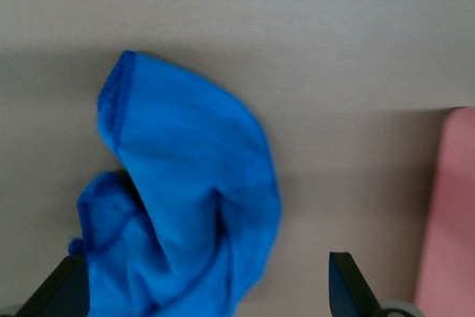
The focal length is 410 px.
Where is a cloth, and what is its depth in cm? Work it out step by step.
Position in the image: (175, 252)
Opposite edges: (80, 196), (275, 235)
Size in the image = sqrt((275 - 80)^2 + (235 - 196)^2) = 199 px
True size: about 11.8 cm
Distance = focal length * true size / size in the image = 410 * 11.8 / 199 = 24.3 cm
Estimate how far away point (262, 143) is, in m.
0.248
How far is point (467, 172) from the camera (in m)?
0.224
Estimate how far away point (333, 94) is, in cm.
25.4
